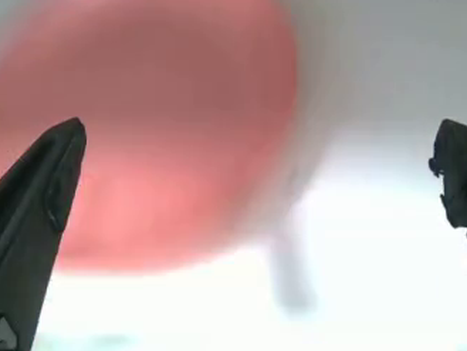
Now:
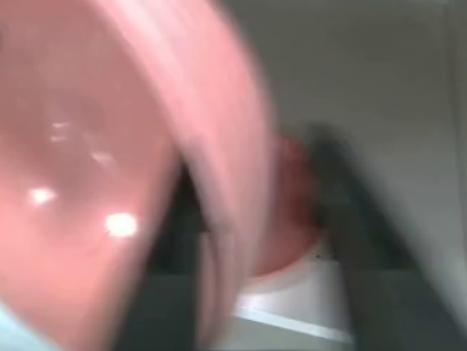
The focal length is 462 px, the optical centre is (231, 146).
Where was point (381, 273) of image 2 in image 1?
on the gripper
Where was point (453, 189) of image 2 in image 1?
out of view
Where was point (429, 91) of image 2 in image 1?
out of view
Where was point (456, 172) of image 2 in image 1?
out of view
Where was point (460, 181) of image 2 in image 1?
out of view
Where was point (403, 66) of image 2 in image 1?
out of view
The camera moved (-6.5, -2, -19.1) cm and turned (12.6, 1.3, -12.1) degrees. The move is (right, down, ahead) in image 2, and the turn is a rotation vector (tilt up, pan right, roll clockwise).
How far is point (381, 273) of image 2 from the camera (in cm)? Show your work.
Match in image 1: it moves with the camera, so can't triangulate
Depth ≈ 7.7 cm
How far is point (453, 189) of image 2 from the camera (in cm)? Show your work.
Match in image 1: out of view, so can't triangulate
Depth ≈ 36.6 cm
